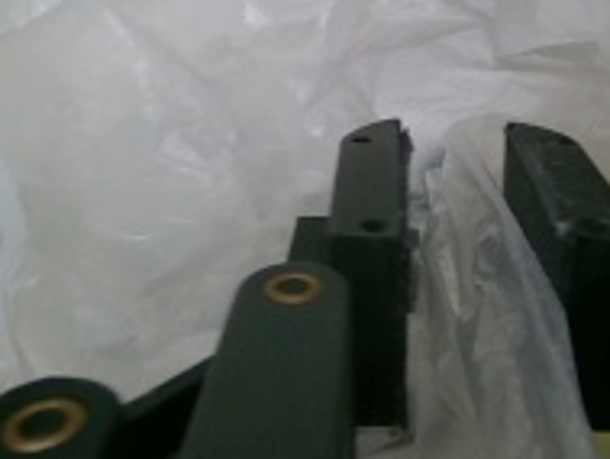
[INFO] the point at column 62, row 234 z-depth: 14 cm
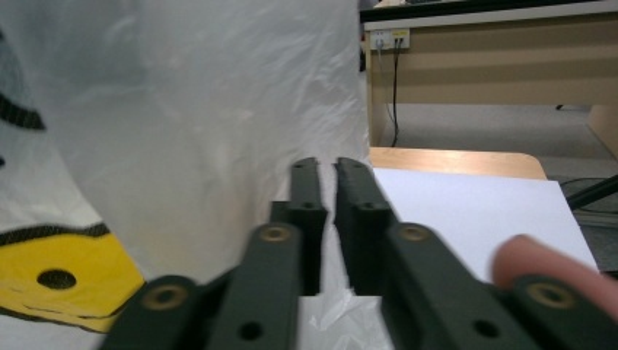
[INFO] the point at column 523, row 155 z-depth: 48 cm
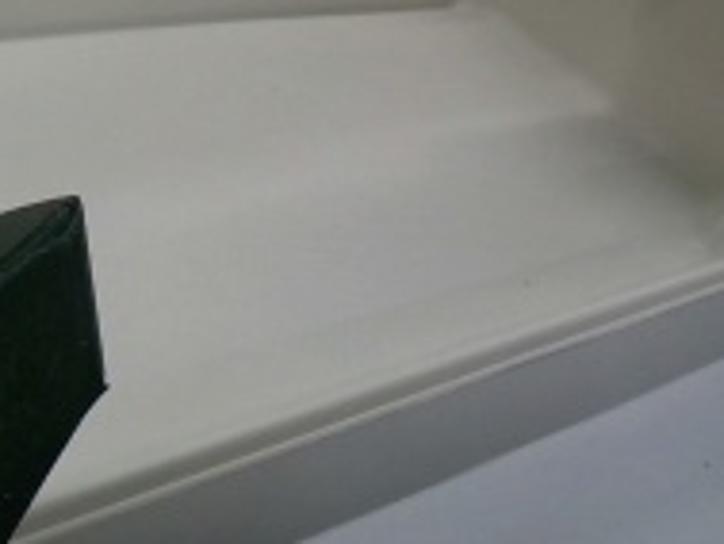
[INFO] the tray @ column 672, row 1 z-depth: 28 cm
